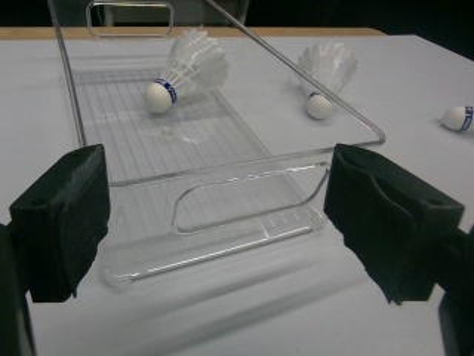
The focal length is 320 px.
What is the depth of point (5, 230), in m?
0.070
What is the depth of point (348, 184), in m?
0.093
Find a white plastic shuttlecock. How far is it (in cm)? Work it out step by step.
Position in the image: (194, 73)
Edges: (171, 48), (192, 94)
Size in the image = √((192 − 171)² + (94 − 48)²) = 51 px
Real size ≈ 4.7 cm
Distance from the camera = focal length × real size ÷ size in the image = 320 × 4.7 ÷ 51 = 29.5 cm
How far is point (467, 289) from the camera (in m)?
0.064
